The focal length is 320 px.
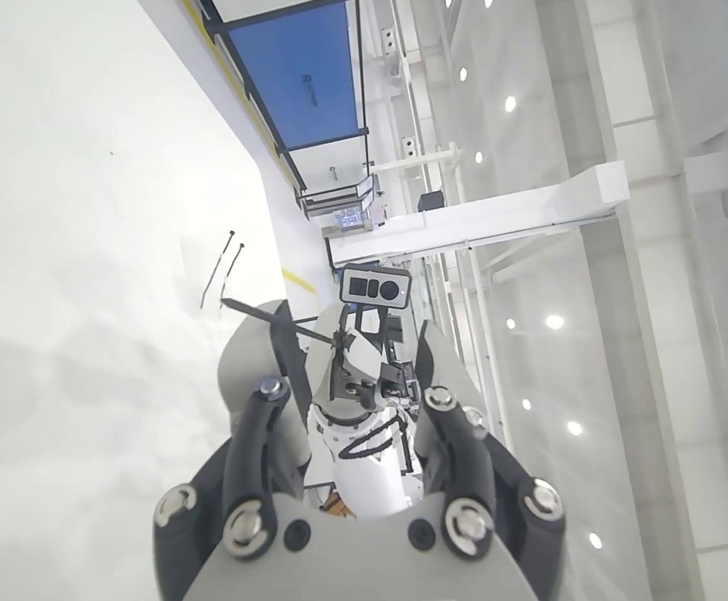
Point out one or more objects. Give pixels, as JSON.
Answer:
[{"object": "black zip tie", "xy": [268, 318]}]

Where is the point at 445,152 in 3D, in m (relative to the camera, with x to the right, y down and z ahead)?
(1.261, -2.276, 4.791)

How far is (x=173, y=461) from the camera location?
0.24 m

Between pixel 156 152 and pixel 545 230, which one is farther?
pixel 545 230

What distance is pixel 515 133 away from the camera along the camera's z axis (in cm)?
373.7

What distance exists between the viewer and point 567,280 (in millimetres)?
3352

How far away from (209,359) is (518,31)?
188.05 inches

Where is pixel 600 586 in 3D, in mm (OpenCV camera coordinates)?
(2742, 3287, 3063)

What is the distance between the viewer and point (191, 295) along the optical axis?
329 mm

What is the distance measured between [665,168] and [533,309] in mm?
1900

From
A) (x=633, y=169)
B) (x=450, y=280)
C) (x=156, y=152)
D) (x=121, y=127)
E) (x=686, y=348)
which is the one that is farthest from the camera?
(x=450, y=280)

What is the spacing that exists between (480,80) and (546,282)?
9.109 ft

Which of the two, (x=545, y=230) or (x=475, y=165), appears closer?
(x=545, y=230)

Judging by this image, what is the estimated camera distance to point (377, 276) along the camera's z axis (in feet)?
0.96

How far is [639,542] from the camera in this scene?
263.3cm

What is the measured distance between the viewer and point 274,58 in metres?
2.07

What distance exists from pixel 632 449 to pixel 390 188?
4.57 meters

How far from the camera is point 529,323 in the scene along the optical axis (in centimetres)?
399.7
